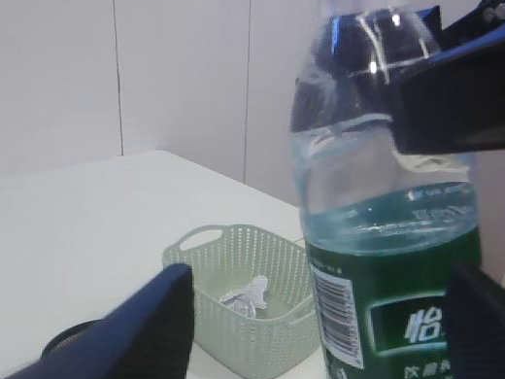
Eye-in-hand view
tip-to-basket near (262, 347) offset - 5.4 cm to the left, 27.3 cm down, 29.3 cm forward
side shift to align with the bottle - 2.3 cm to the right
up-down alignment to the bottle, tool frame - 0.4 cm up
